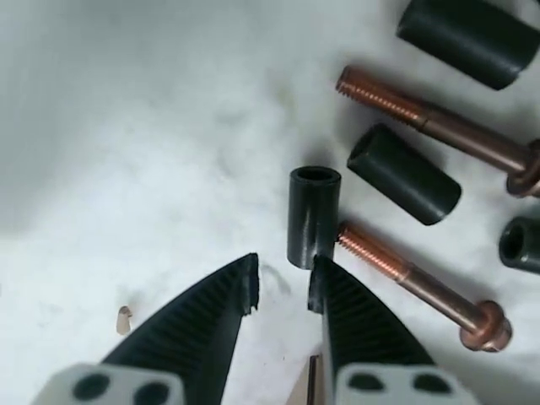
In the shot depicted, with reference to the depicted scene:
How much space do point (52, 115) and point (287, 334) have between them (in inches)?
5.15

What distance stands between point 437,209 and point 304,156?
4.8cm

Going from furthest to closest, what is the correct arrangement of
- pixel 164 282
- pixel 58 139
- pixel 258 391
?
pixel 258 391, pixel 164 282, pixel 58 139

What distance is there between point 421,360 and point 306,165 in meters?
0.075

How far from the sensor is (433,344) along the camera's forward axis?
17.1 centimetres

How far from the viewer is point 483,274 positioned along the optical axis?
0.500 ft

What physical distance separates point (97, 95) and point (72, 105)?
0.42 inches

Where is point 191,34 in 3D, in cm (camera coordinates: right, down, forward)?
(-2.7, -5.3, 12.1)

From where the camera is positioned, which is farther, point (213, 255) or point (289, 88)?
point (213, 255)

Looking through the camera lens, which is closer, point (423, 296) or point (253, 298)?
point (253, 298)

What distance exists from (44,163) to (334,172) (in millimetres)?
109

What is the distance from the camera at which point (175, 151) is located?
0.455 feet

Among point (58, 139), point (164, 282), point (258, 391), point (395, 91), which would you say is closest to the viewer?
point (395, 91)

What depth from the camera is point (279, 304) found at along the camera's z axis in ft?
0.549

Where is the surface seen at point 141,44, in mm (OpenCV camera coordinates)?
(-44, -51, 123)

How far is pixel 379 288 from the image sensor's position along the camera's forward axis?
15.9 centimetres

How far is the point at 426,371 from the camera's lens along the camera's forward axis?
7.7cm

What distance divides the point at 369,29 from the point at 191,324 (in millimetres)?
99

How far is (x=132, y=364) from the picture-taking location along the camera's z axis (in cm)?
8.2

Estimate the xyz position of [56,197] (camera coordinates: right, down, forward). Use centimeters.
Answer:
(-8.7, -0.2, 15.2)

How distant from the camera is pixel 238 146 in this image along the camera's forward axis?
136 millimetres

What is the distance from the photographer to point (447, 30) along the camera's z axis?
0.103m
